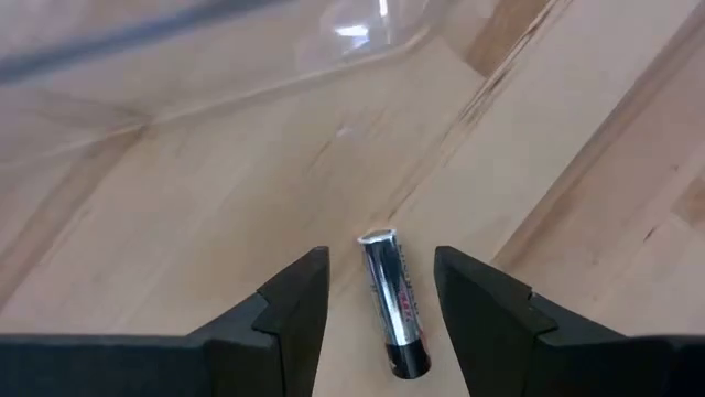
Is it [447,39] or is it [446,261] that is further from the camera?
[447,39]

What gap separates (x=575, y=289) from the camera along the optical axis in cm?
13.1

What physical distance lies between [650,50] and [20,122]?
0.209 m

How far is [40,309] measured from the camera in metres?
0.112

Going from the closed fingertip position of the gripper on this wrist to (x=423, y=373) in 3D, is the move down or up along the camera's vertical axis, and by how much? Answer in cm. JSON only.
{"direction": "down", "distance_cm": 3.8}

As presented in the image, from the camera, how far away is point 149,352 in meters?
0.034

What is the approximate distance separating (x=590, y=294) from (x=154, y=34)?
0.571ft

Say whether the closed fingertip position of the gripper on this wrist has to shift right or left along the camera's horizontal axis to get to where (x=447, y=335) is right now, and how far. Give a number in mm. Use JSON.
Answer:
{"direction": "right", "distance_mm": 23}

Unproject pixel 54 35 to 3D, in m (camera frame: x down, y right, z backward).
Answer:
(-0.050, -0.090, -0.106)

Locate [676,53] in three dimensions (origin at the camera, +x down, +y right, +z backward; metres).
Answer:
(-0.053, 0.115, -0.127)

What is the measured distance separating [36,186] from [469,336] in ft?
0.435

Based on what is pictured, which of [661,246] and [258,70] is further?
[661,246]

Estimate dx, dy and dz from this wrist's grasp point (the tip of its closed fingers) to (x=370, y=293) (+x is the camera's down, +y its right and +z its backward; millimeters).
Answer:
(13, -5, -13)

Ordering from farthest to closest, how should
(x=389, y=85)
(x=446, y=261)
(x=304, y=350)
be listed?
1. (x=389, y=85)
2. (x=446, y=261)
3. (x=304, y=350)

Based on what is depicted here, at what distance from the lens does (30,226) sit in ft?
0.360

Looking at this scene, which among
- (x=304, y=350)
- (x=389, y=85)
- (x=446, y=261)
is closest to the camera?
(x=304, y=350)

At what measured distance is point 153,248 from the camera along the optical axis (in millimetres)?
114

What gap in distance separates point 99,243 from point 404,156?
10.2 cm

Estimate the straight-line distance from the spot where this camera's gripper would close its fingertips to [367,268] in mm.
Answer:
11

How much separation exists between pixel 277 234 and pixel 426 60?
0.076m

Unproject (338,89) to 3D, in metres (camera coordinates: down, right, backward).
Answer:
(-0.036, -0.005, -0.116)

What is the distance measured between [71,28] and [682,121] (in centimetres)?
20.8

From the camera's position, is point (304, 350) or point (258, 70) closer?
point (304, 350)

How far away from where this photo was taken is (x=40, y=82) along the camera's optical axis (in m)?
0.106

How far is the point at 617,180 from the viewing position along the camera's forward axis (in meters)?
0.129

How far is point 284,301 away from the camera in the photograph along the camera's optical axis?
0.069 meters

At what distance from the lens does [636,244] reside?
0.132 meters
